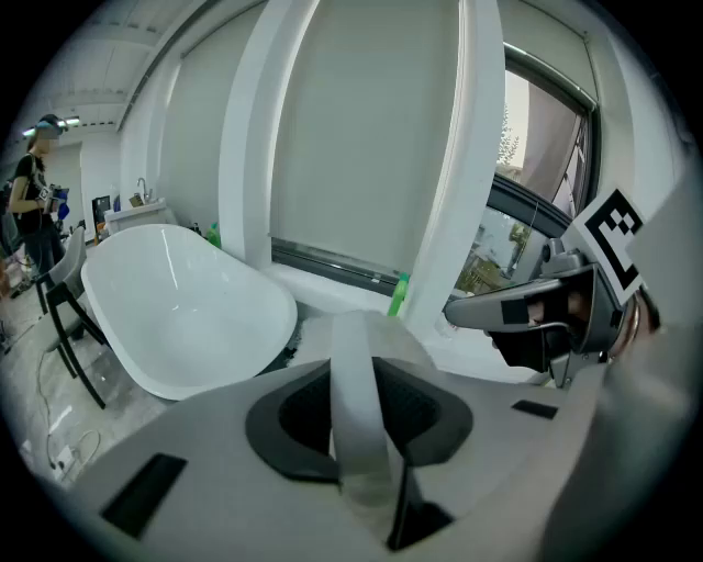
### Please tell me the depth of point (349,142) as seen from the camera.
0.580 m

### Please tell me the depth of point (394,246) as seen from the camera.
0.716 m

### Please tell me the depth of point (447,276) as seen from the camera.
0.537 m

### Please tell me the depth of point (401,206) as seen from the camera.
0.642 m

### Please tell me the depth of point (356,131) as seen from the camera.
0.555 m

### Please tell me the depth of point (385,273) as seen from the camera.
0.876 m

